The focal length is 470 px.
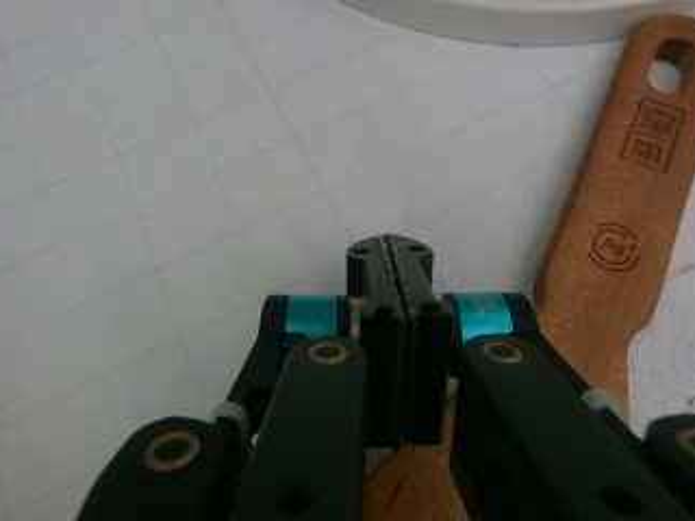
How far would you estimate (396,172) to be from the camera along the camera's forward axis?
12.5 centimetres

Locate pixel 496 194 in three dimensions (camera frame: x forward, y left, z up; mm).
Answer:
(121, -38, 17)

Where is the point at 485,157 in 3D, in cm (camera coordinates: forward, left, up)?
(12.5, -3.6, 2.7)

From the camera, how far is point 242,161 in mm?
130

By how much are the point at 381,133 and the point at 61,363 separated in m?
0.100

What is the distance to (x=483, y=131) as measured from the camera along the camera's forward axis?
128 millimetres

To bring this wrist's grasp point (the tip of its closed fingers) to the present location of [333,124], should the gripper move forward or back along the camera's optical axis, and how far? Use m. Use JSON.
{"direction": "forward", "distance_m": 0.019}

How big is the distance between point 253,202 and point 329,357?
0.221 ft

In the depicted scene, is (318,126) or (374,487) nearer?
(374,487)

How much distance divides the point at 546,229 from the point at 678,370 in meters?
0.041

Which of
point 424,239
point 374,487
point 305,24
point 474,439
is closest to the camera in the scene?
point 474,439

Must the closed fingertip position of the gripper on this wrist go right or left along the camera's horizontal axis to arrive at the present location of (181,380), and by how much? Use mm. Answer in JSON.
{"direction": "left", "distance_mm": 45}

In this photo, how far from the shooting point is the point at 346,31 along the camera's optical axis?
14.5 cm

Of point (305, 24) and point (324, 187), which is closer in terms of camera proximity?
point (324, 187)

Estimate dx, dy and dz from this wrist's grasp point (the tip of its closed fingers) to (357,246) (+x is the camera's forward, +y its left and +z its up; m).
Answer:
(-0.017, 0.004, 0.009)

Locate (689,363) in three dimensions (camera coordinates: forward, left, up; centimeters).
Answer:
(10.3, -7.4, -2.2)

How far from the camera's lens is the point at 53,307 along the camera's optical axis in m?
0.117

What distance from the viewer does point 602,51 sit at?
13.7 centimetres

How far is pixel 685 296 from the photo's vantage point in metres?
0.109

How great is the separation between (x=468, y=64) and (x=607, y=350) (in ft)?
0.284

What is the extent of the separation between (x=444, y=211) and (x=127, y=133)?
0.093m

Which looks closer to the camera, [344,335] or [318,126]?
[344,335]

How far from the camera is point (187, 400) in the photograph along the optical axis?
0.106 m

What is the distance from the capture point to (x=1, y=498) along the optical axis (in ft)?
0.330

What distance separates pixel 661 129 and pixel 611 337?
5.7 centimetres

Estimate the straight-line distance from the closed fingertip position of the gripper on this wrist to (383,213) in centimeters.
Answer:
2.0

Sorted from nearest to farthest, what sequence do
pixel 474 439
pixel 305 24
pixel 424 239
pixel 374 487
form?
pixel 474 439, pixel 374 487, pixel 424 239, pixel 305 24
